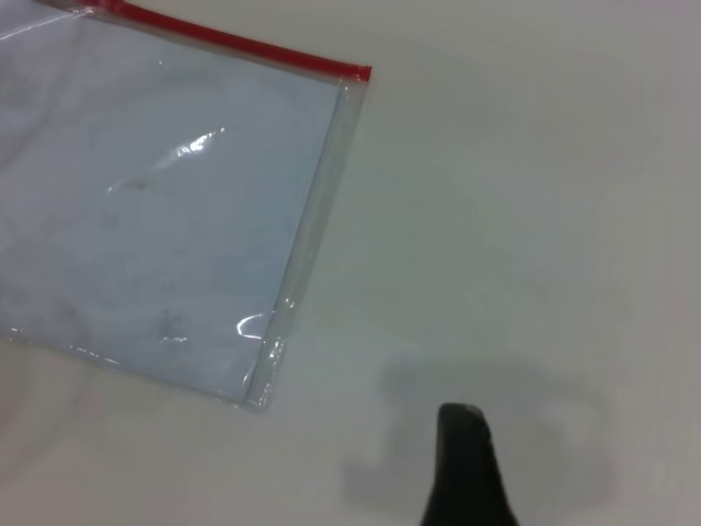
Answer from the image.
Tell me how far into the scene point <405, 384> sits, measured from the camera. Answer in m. ~0.422 m
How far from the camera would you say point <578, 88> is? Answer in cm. ~45.6 cm
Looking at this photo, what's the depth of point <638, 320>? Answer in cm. ~42.8 cm
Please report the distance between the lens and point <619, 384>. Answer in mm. ~421 mm
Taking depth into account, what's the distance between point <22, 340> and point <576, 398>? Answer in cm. ~35.2 cm
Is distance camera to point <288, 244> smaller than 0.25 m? No
